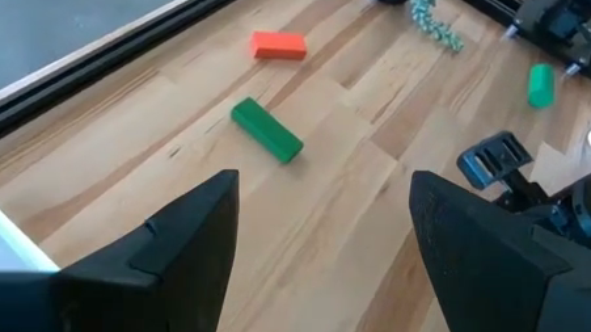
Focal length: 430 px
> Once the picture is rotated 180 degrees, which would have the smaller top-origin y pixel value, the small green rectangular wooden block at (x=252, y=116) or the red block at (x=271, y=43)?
the small green rectangular wooden block
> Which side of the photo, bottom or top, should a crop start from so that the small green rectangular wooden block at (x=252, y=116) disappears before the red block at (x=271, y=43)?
bottom
